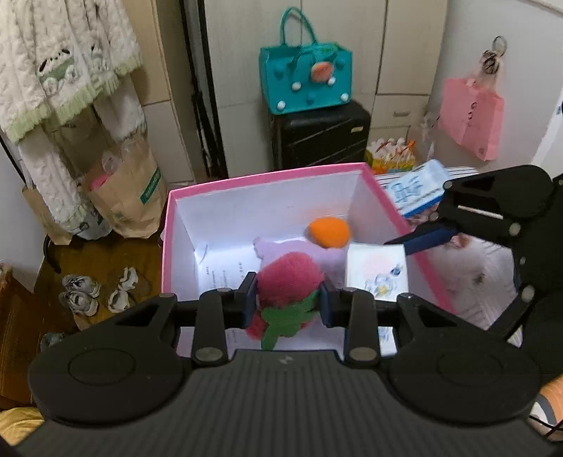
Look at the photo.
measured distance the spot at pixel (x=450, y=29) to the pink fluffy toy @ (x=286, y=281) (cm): 133.7
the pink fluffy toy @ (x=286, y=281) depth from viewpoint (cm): 13.9
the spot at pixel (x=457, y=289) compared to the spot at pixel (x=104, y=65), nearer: spot at pixel (x=457, y=289)
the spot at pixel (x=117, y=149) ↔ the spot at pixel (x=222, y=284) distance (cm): 85.2
